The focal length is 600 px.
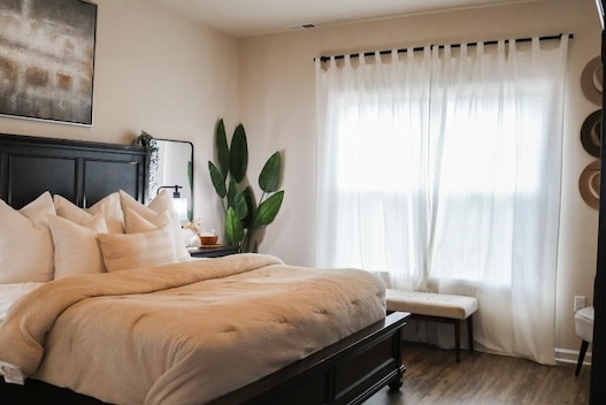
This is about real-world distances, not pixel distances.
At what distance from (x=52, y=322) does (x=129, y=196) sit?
6.13 feet

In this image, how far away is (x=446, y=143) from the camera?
4957mm

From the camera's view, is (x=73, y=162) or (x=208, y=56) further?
(x=208, y=56)

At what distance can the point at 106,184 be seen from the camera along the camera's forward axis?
446 cm

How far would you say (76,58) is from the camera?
14.1ft

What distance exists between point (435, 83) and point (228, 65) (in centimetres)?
209

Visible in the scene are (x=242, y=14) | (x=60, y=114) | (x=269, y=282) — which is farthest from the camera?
(x=242, y=14)

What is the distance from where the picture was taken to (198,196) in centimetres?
555

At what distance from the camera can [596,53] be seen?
4489 millimetres

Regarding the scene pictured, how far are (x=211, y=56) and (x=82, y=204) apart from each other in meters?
2.13

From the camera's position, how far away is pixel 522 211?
15.2 feet

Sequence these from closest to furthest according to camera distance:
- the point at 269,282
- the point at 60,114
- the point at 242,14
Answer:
1. the point at 269,282
2. the point at 60,114
3. the point at 242,14

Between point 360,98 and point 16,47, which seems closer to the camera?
point 16,47

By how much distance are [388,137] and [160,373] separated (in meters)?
3.41

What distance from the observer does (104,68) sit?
14.9 ft

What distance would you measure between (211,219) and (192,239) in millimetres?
763

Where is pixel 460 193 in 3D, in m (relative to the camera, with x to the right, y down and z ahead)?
(1.28, -0.07, 4.90)

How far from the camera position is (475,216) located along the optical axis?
15.9ft

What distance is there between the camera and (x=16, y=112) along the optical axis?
12.8 ft

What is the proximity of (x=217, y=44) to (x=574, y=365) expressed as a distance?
416 cm

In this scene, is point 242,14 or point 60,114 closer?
point 60,114

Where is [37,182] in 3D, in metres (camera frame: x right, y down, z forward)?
(-1.77, -0.13, 3.94)

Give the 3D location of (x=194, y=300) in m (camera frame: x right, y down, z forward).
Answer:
(-0.51, 0.46, 2.78)
